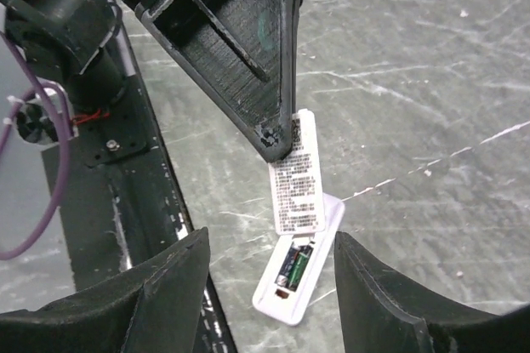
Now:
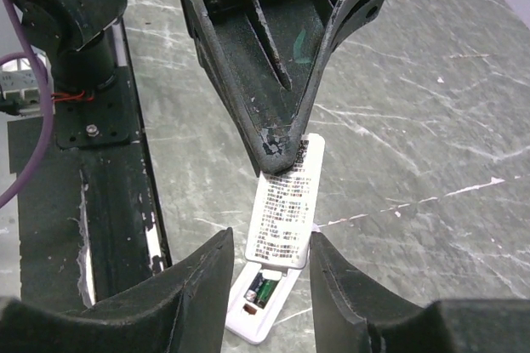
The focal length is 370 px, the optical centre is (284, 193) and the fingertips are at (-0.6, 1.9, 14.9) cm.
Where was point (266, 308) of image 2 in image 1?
[298, 290]
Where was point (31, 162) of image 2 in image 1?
[59, 189]
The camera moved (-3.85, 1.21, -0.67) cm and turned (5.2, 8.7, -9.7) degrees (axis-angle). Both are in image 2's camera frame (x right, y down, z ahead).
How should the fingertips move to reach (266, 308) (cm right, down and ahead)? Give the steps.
Same point in image 1: (298, 290)
Lens distortion: small
With the camera's turn undone = (298, 290) rotated by (-5.2, -8.7, 9.7) degrees = (221, 324)
Disparity in x = 221 - 266 = -45 px
Pixels from centre = 221 - 284 = -63 px
Depth = (focal length * move right - pixels from centre * move ahead) / disparity = (370 * (-3.85) - (-63) * (-0.67)) / (-45) = (-1424.5 - 42.21) / (-45) = -1466.71 / (-45) = 32.6 cm
Right of the camera = (x - centre x) * depth / focal length = (266 - 284) * 32.6 / 370 = -1.6 cm
Down from the camera = (y - centre y) * depth / focal length = (308 - 193) * 32.6 / 370 = 10.1 cm
From the fingertips = (right, down, depth) - fingertips = (-1.6, 10.1, 32.6) - (-0.6, 1.9, 14.9) = (-1.0, 8.2, 17.7) cm
Between the fingers? no
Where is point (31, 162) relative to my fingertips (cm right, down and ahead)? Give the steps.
Same point in image 1: (59, 189)
Lens distortion: small
With the camera's turn undone = (59, 189) rotated by (-5.2, -8.7, 9.7) degrees = (-24, 177)
Disparity in x = -24 - 31 = -55 px
Pixels from centre = -24 - 284 = -308 px
Depth = (focal length * move right - pixels from centre * move ahead) / disparity = (370 * (-3.85) - (-308) * (-0.67)) / (-55) = (-1424.5 - 206.36) / (-55) = -1630.86 / (-55) = 29.7 cm
Right of the camera ~ -20.5 cm
Down from the camera ~ -2.4 cm
From the fingertips = (right, down, depth) - fingertips = (-20.5, -2.4, 29.7) - (-0.6, 1.9, 14.9) = (-19.9, -4.3, 14.8) cm
Between the fingers? no
